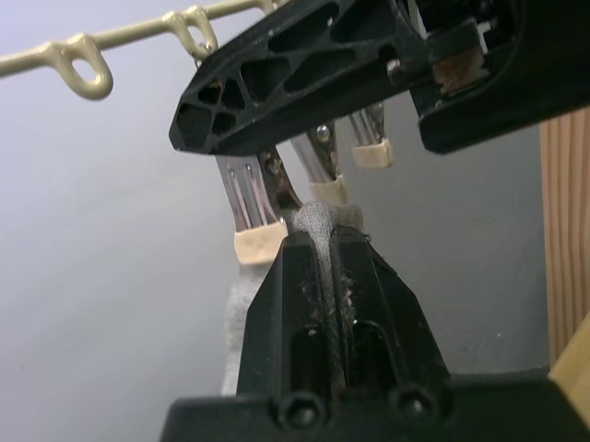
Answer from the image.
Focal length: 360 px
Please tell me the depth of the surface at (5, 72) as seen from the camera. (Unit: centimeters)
9.7
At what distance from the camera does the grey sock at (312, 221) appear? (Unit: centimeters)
10.5
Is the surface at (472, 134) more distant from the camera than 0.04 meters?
Yes.
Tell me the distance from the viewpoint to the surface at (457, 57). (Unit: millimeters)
65
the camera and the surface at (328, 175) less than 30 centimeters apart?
Yes.
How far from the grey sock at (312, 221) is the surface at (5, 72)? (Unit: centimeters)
9.3
